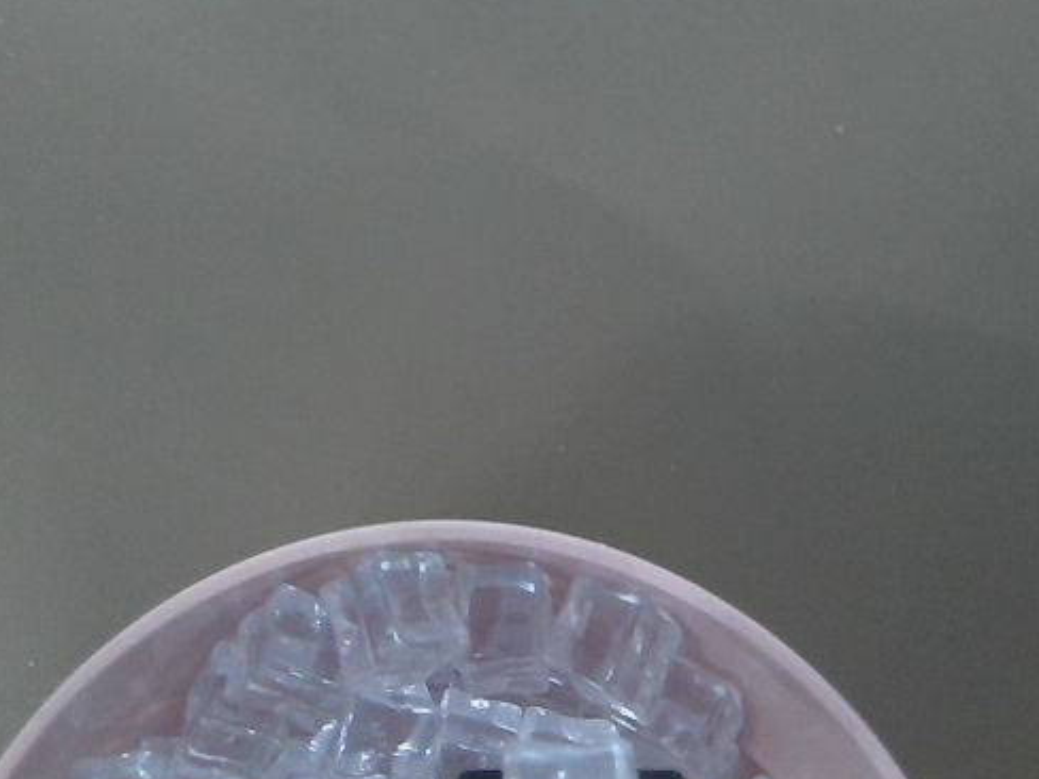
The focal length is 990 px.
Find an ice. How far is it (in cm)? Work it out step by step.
Location: (394, 609)
Edge pixels: (336, 634), (455, 599)
Span in pixels = sqrt((455 - 336)^2 + (634 - 599)^2) = 124 px
Real span: about 2.6 cm
Depth = focal length * real span / span in pixels = 990 * 2.6 / 124 = 20.8 cm
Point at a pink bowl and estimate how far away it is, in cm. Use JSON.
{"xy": [805, 737], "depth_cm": 21.9}
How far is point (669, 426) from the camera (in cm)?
28.4
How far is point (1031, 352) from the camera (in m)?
0.283
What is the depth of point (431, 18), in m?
0.300
